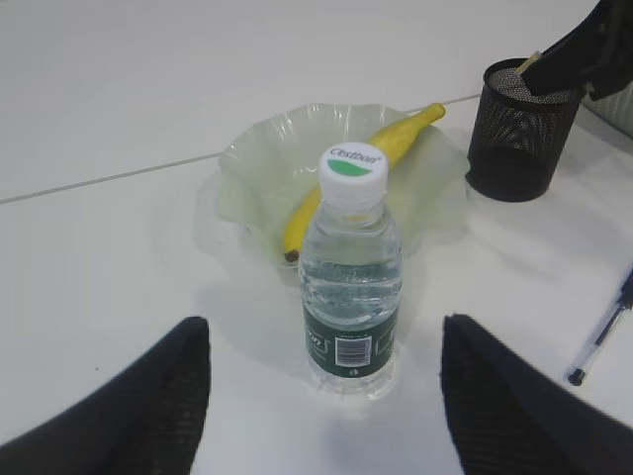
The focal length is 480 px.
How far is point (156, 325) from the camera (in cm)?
37.3
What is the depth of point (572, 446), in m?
0.067
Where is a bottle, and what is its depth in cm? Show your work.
Pixel: (350, 259)
Edges: (299, 270), (402, 270)
Span in the image = 402 − 299 = 103 px
Actual span ≈ 5.6 cm
Depth = focal length × actual span / span in the image = 480 × 5.6 / 103 = 26.1 cm
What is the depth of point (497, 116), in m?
0.413
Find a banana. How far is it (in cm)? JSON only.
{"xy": [394, 139], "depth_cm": 44.1}
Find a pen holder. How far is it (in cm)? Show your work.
Pixel: (521, 128)
Edges: (476, 116), (562, 149)
Span in the image = √((562 − 476)² + (149 − 116)²) = 92 px
Actual span ≈ 7.8 cm
Depth = focal length × actual span / span in the image = 480 × 7.8 / 92 = 40.7 cm
